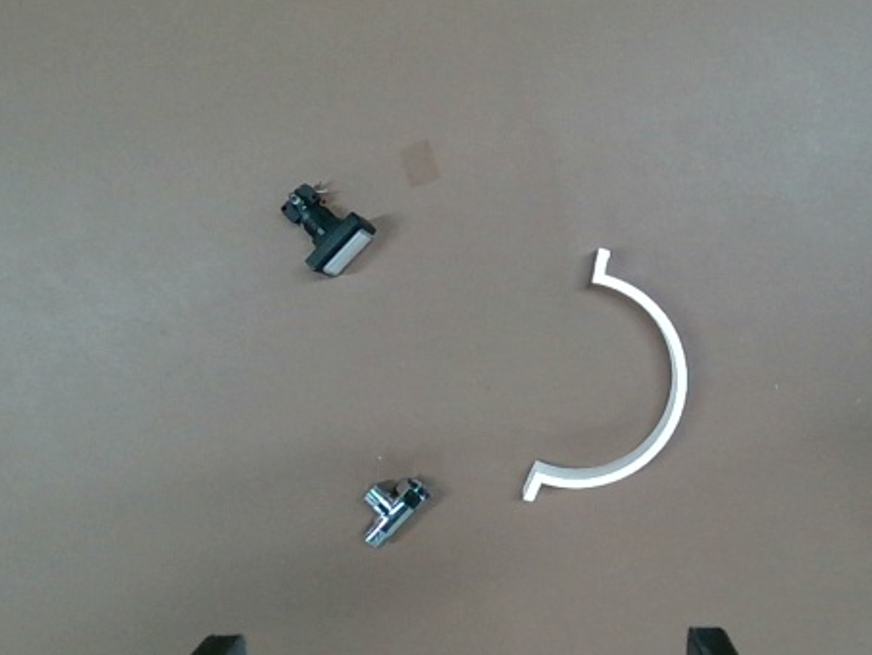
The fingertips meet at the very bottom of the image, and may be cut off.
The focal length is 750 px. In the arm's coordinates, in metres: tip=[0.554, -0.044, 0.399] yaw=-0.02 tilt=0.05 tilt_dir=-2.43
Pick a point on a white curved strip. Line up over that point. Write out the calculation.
White curved strip: pixel (543, 474)
Going straight down, the gripper lands at: (524, 384)
Error right in the picture ≈ 0.013 m
Error up in the picture ≈ -0.065 m
Picture right, in the arm's axes = (cos(yaw), sin(yaw)) = (cos(-0.02), sin(-0.02)) = (1.000, -0.020)
Picture up, in the arm's axes = (-sin(yaw), cos(yaw)) = (0.020, 1.000)
Move = error right × picture right + error up × picture up = 0.013 × (1.000, -0.020) + (-0.065) × (0.020, 1.000) = (0.012, -0.065) m
Goal = tip + move = (0.554, -0.044) + (0.012, -0.065) = (0.566, -0.109) m
Length of the move = √(0.012² + (-0.065)²) = 0.066 m
Lined up already (within 0.02 m)? 0.066 ≥ 0.02, so no
